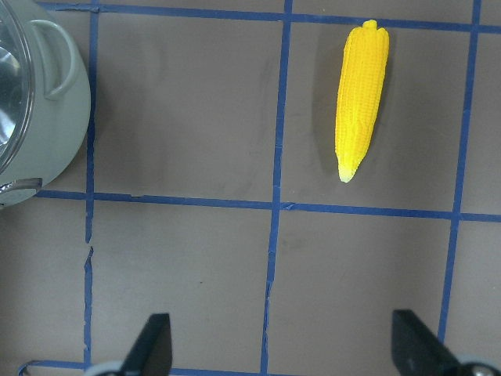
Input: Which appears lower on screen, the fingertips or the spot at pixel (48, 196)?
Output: the fingertips
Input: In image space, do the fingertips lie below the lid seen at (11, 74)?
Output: yes
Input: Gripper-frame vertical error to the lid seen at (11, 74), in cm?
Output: 16.2 up
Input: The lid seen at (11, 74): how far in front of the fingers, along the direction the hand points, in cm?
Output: 27.1
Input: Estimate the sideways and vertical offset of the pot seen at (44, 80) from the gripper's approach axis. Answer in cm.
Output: 20.8 to the left, 14.0 up
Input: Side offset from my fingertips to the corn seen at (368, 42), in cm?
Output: 11.6 to the right
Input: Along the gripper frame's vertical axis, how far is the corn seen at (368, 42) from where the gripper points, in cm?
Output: 19.5 up
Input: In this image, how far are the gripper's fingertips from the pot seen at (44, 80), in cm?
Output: 31.5
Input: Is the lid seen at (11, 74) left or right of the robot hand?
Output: left
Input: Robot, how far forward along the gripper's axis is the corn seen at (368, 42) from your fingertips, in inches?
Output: 10.6
